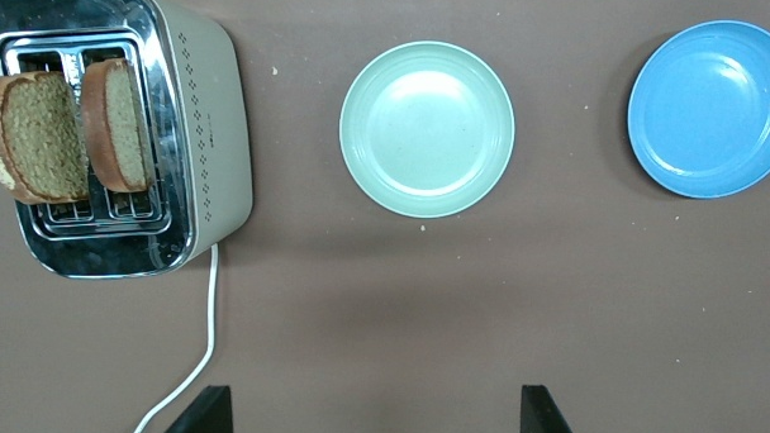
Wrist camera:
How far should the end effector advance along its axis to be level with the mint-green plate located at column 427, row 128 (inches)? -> 16.6 inches
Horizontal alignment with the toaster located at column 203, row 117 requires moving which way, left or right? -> Left
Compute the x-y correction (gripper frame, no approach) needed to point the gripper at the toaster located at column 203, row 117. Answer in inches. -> 7.0 inches to the left, 4.8 inches up
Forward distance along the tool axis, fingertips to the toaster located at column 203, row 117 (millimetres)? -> 295 millimetres
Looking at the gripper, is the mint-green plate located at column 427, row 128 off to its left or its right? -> Right
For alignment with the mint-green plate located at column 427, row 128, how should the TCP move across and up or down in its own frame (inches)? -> 1.2 inches to the right, 4.8 inches up
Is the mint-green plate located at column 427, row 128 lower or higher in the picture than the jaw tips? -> Higher
